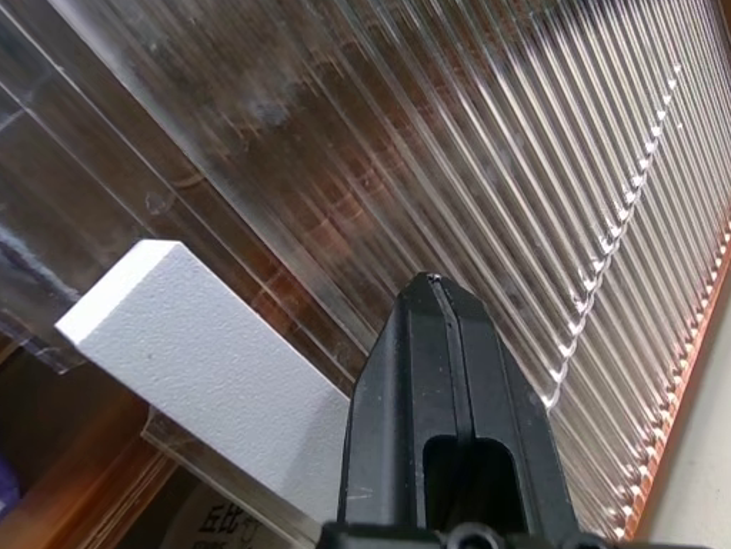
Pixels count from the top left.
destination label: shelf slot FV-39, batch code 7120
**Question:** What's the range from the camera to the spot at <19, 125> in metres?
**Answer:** roughly 0.080 m

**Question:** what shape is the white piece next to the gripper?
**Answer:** it's a long rectangular block with flat sides and straight edges.

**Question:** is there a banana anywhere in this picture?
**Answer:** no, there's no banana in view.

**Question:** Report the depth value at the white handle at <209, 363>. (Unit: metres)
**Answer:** roughly 0.078 m

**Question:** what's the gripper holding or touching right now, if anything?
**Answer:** nothing that i can clearly see

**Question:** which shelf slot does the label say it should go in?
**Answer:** slot FV-39

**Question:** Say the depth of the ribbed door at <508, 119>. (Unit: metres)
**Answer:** roughly 0.139 m

